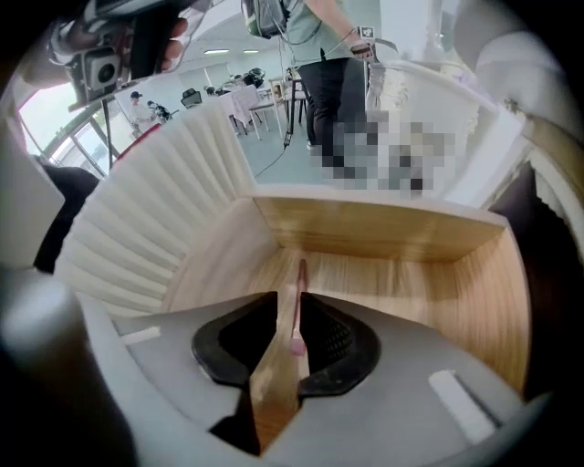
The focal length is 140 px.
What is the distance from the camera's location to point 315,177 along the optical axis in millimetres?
1106

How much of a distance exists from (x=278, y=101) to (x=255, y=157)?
702 millimetres

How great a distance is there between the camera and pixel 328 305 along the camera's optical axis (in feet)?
0.28

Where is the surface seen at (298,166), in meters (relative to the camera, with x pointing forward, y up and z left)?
(1.209, 0.586, -0.059)

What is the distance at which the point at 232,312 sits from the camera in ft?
0.20

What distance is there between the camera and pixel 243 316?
0.06 meters

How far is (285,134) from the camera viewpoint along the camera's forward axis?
1578 millimetres

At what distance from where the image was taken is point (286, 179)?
1155 millimetres

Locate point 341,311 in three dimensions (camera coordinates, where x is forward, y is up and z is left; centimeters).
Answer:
(7.5, -5.1, -3.0)

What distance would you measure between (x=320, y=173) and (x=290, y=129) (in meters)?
1.01

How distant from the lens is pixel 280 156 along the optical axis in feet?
4.42

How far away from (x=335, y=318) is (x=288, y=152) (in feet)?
5.12

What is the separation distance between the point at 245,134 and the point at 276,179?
1318 millimetres

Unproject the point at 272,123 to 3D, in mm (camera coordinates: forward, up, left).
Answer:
(1849, 1674, 315)

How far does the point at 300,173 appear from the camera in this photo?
115.5cm

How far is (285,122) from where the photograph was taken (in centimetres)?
168.3
